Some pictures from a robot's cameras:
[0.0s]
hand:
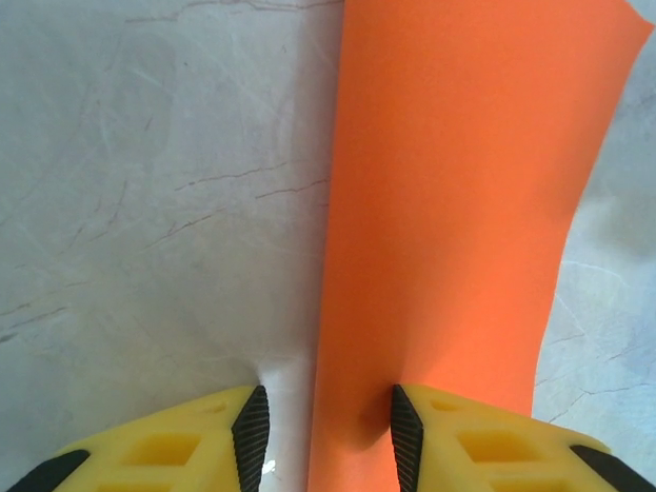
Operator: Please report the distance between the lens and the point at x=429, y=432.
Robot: Estimated at 6.7 centimeters.
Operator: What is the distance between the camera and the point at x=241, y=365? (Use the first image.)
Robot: The depth is 8.7 centimeters.
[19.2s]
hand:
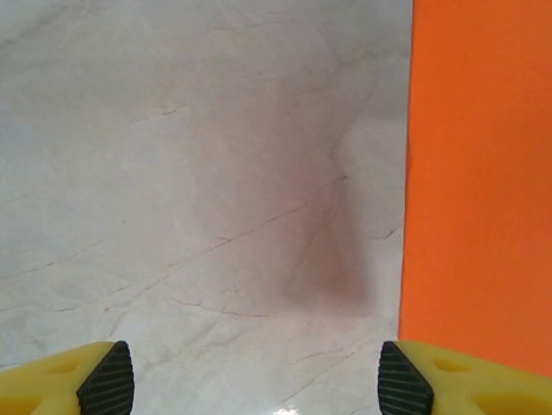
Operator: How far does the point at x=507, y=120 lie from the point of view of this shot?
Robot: About 20.0 centimeters from the camera.
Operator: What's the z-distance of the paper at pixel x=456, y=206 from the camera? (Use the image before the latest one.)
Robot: About 9.8 centimeters from the camera.
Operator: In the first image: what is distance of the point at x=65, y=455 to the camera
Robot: The camera is 6.0 centimeters from the point at x=65, y=455.
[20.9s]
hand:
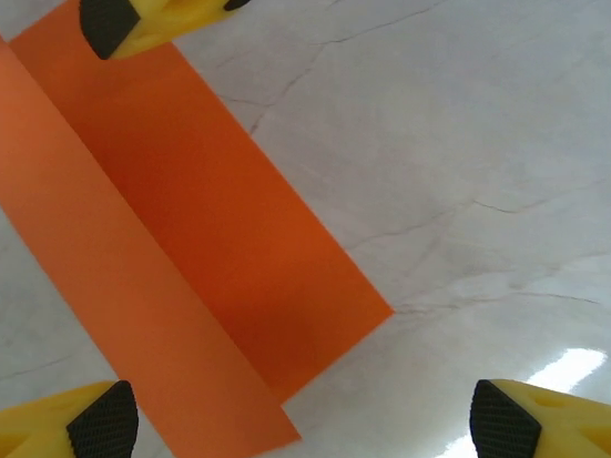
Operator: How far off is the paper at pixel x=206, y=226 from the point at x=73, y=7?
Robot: Somewhere around 11.6 centimeters.
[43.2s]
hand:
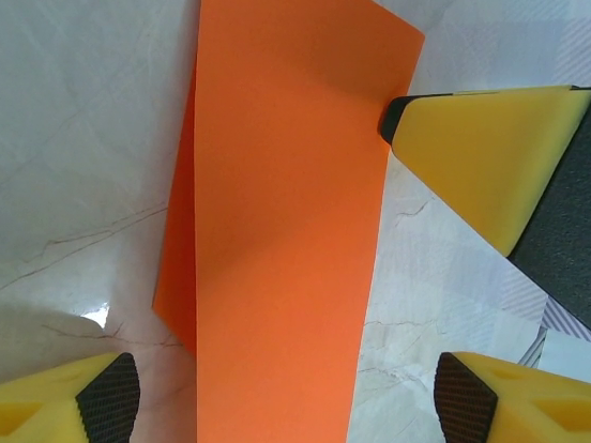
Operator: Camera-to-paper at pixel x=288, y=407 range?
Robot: Looks like 15.1 centimeters.
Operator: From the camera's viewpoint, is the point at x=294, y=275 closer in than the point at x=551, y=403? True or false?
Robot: false
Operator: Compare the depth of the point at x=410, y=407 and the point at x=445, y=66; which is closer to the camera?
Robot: The point at x=445, y=66 is closer.
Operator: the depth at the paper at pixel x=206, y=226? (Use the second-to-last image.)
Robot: The depth is 16.8 centimeters.
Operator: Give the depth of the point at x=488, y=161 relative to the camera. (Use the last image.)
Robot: I'd estimate 8.8 centimeters.
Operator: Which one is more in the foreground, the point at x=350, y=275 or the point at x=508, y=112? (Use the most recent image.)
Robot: I'd say the point at x=508, y=112.
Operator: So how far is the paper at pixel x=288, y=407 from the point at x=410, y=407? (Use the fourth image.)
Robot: That's roughly 13.8 centimeters.
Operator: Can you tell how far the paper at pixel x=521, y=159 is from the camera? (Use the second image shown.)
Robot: Looks like 20.2 centimeters.
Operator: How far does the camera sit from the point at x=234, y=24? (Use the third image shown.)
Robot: Its depth is about 18.3 centimeters.
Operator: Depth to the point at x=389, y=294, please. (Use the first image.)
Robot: Around 9.4 centimeters.
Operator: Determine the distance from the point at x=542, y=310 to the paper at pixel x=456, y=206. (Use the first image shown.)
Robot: Just about 6.3 centimeters.
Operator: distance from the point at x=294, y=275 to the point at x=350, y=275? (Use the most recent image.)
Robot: Roughly 3.3 centimeters.
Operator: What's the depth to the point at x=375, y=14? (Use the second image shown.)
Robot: About 36.1 centimeters.
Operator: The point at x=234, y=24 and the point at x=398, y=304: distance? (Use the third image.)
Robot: It's about 13.2 centimeters.
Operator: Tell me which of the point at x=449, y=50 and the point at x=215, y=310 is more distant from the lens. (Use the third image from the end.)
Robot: Farther: the point at x=215, y=310
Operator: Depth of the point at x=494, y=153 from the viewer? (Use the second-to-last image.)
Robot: It's roughly 16.9 centimeters from the lens.
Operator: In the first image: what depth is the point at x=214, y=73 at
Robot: 6.7 centimeters, roughly.
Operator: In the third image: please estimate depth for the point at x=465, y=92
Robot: It's 17.4 centimeters away.
